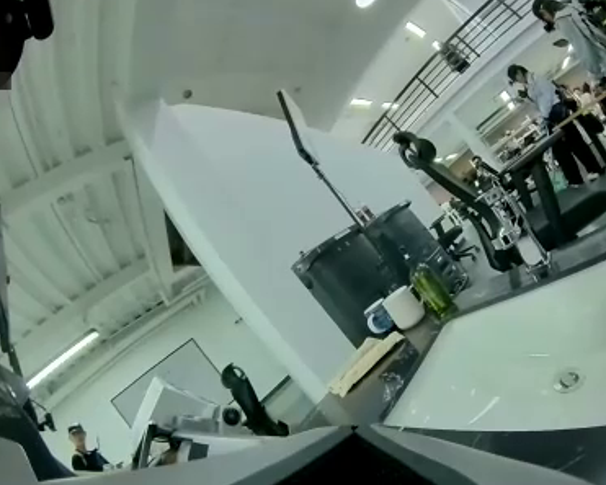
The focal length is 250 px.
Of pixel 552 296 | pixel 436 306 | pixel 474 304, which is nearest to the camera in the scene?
pixel 552 296

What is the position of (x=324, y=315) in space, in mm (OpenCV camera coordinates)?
(93, 336, 1108)

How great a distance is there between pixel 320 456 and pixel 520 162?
0.988 meters

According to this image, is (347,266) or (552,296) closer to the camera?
(552,296)

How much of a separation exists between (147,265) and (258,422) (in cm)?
232.2

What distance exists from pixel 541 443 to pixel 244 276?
107.5 cm

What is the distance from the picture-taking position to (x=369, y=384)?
435mm

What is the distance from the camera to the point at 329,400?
49.8cm

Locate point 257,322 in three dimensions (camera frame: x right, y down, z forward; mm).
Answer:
(-212, 347, 1074)

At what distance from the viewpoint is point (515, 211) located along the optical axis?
35.3 centimetres

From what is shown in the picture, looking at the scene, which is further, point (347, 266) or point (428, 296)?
point (347, 266)

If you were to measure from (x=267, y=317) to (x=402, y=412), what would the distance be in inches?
30.69

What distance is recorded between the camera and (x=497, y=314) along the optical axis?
1.122 ft

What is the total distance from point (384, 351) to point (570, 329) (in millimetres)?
398

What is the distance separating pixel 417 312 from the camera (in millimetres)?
563

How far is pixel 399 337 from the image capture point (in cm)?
53.2

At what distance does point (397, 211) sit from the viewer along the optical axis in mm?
2087

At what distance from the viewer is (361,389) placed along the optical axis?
441mm

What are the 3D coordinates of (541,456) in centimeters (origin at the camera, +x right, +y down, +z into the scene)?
(16.8, 14.6, 8.1)

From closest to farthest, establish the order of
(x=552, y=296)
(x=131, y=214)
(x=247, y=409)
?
(x=552, y=296)
(x=247, y=409)
(x=131, y=214)

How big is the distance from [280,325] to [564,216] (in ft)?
3.893

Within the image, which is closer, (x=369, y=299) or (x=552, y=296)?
(x=552, y=296)

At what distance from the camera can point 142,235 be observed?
7.949ft
